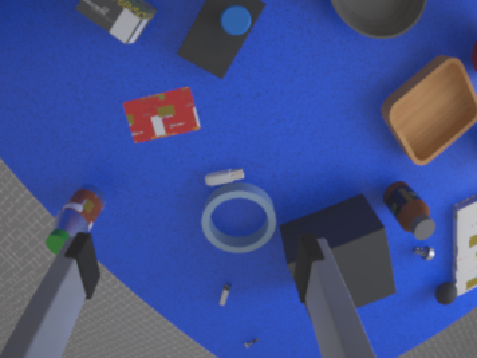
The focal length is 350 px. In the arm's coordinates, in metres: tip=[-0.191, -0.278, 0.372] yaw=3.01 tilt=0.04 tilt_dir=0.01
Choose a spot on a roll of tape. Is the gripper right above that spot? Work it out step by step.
Roll of tape: at (244, 240)
Spot straight below the gripper: (220, 98)
Error right in the image: about 0.035 m
Error up in the image: about -0.193 m
Image right, in the arm's axes = (cos(yaw), sin(yaw)) = (cos(3.01), sin(3.01)) = (-0.991, 0.131)
Image up, in the arm's axes = (-sin(yaw), cos(yaw)) = (-0.131, -0.991)
Move = error right * image right + error up * image up = 0.035 * (-0.991, 0.131) + (-0.193) * (-0.131, -0.991) = (-0.009, 0.196) m
New position = tip + move = (-0.191, -0.278) + (-0.009, 0.196) = (-0.200, -0.082) m
Distance to move = sqrt((-0.009)^2 + 0.196^2) = 0.196 m
Lined up (within 0.02 m)? 0.196 >= 0.02, so no
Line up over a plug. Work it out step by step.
Plug: at (224, 176)
Spot straight below the gripper: (220, 98)
Error right in the image: about 0.007 m
Error up in the image: about -0.095 m
Image right, in the arm's axes = (cos(yaw), sin(yaw)) = (cos(3.01), sin(3.01)) = (-0.991, 0.131)
Image up, in the arm's axes = (-sin(yaw), cos(yaw)) = (-0.131, -0.991)
Move = error right * image right + error up * image up = 0.007 * (-0.991, 0.131) + (-0.095) * (-0.131, -0.991) = (0.006, 0.095) m
New position = tip + move = (-0.191, -0.278) + (0.006, 0.095) = (-0.185, -0.183) m
Distance to move = sqrt(0.006^2 + 0.095^2) = 0.095 m
Lined up before moving (within 0.02 m)? 0.095 >= 0.02, so no
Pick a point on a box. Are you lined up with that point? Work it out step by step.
Box: at (209, 32)
Spot straight below the gripper: (220, 98)
Error right in the image: about -0.010 m
Error up in the image: about 0.076 m
Image right, in the arm's axes = (cos(yaw), sin(yaw)) = (cos(3.01), sin(3.01)) = (-0.991, 0.131)
Image up, in the arm's axes = (-sin(yaw), cos(yaw)) = (-0.131, -0.991)
Move = error right * image right + error up * image up = -0.010 * (-0.991, 0.131) + 0.076 * (-0.131, -0.991) = (0.000, -0.077) m
New position = tip + move = (-0.191, -0.278) + (0.000, -0.077) = (-0.191, -0.355) m
Distance to move = sqrt(0.000^2 + (-0.077)^2) = 0.077 m
Lined up (within 0.02 m)? 0.077 >= 0.02, so no
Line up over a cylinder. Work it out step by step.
Cylinder: at (235, 20)
Spot straight below the gripper: (220, 98)
Error right in the image: about 0.016 m
Error up in the image: about 0.090 m
Image right, in the arm's axes = (cos(yaw), sin(yaw)) = (cos(3.01), sin(3.01)) = (-0.991, 0.131)
Image up, in the arm's axes = (-sin(yaw), cos(yaw)) = (-0.131, -0.991)
Move = error right * image right + error up * image up = 0.016 * (-0.991, 0.131) + 0.090 * (-0.131, -0.991) = (-0.028, -0.087) m
New position = tip + move = (-0.191, -0.278) + (-0.028, -0.087) = (-0.219, -0.365) m
Distance to move = sqrt((-0.028)^2 + (-0.087)^2) = 0.091 m
Lined up before moving (within 0.02 m)? 0.091 >= 0.02, so no
